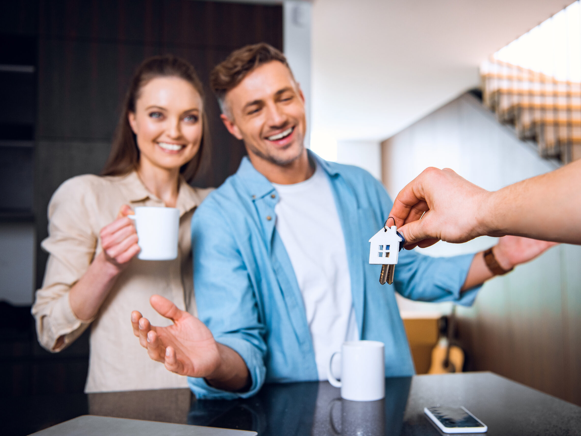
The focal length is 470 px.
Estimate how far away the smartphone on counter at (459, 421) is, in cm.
76.4
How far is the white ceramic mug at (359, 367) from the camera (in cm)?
89.6
